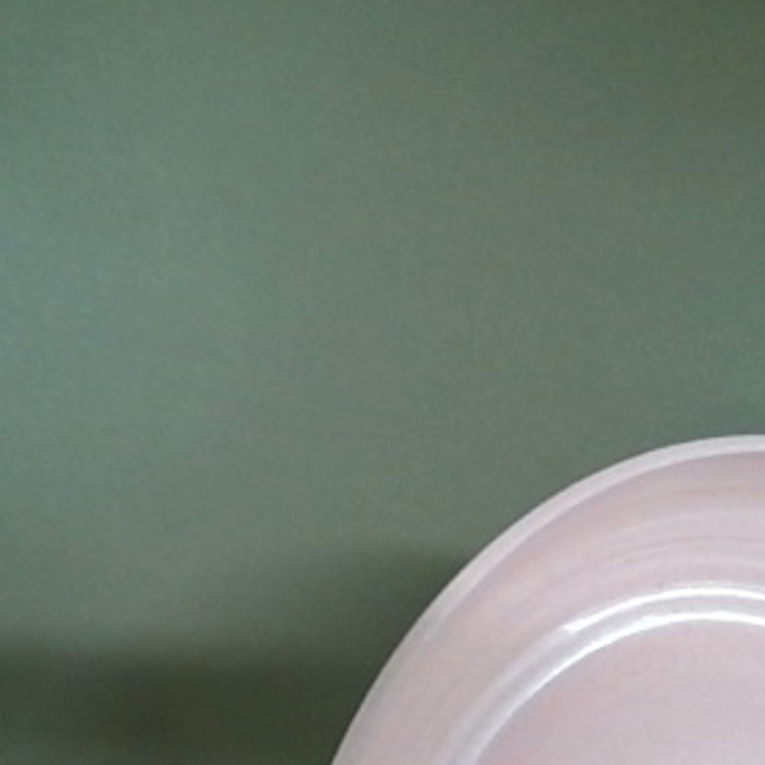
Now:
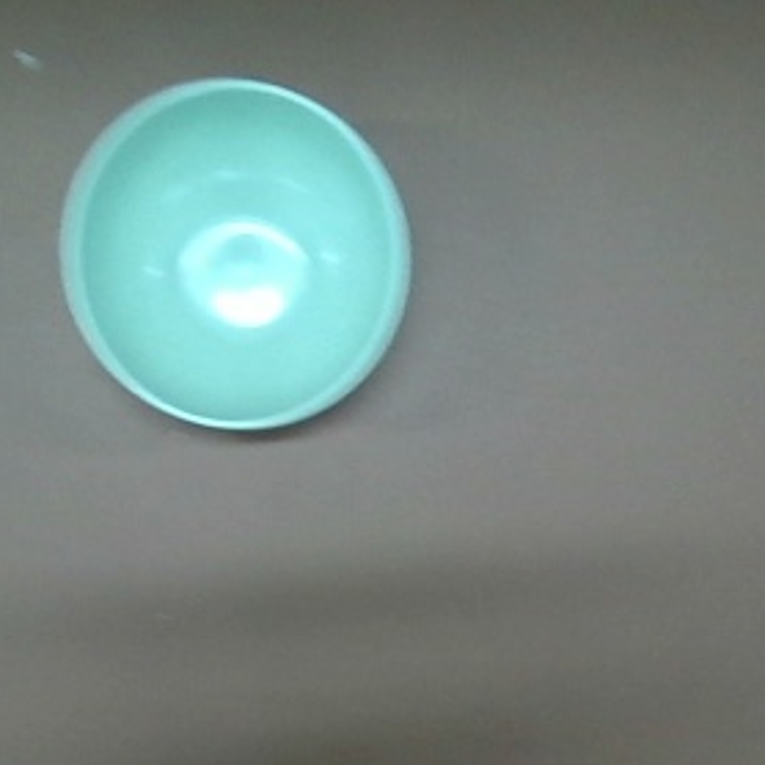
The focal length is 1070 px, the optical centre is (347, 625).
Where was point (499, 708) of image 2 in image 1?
out of view
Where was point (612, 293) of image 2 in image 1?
[191, 70]
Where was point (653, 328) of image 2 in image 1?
[243, 141]
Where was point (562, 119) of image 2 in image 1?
out of view
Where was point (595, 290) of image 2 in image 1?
[168, 58]
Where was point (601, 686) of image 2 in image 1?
[88, 654]
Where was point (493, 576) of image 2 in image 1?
out of view
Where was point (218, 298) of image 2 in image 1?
out of view
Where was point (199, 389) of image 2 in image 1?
out of view
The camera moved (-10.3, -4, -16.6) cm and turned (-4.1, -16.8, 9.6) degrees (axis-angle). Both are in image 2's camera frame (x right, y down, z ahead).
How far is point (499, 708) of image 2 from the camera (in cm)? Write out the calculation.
Match in image 1: out of view, so can't triangulate
Estimated depth ≈ 51.7 cm
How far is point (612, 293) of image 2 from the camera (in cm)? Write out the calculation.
Match in image 1: (191, 70)
Lens distortion: small
Without the rotation = (191, 70) rotated by (4.1, 16.8, -9.6) degrees = (406, -15)
Disparity in y = -15 - 293 = -308 px
Pixels from centre = -15 - 625 = -640 px
Depth = (focal length × move down - pixels from centre × move ahead) / disparity = (1070 × (-4) - (-640) × (-16.6)) / (-308) = (-4280 - 10624) / (-308) = -14904 / (-308) = 48.4 cm
